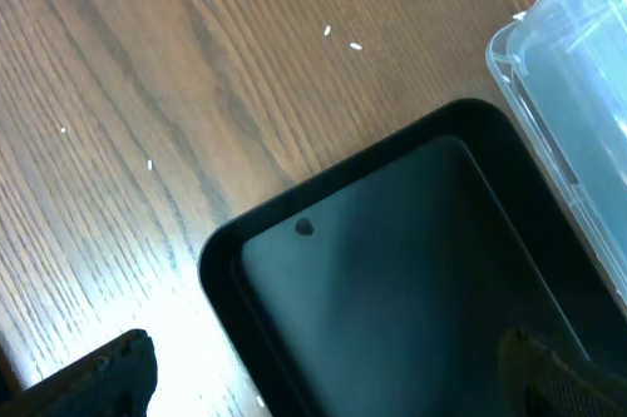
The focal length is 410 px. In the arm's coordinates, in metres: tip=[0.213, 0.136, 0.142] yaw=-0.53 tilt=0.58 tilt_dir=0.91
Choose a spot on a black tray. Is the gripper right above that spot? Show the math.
Black tray: at (413, 254)
Going straight down, the gripper lands at: (301, 290)
Offset right in the image ≈ 0.069 m
Offset up in the image ≈ 0.022 m
Image right, in the arm's axes = (cos(yaw), sin(yaw)) = (cos(-0.53), sin(-0.53)) = (0.863, -0.506)
Image up, in the arm's axes = (-sin(yaw), cos(yaw)) = (0.506, 0.863)
Move = offset right × image right + offset up × image up = 0.069 × (0.863, -0.506) + 0.022 × (0.506, 0.863) = (0.071, -0.016) m
Goal = tip + move = (0.213, 0.136) + (0.071, -0.016) = (0.284, 0.120) m
Length of the move = √(0.071² + (-0.016)²) = 0.073 m
Lined up (within 0.02 m)? 0.073 ≥ 0.02, so no
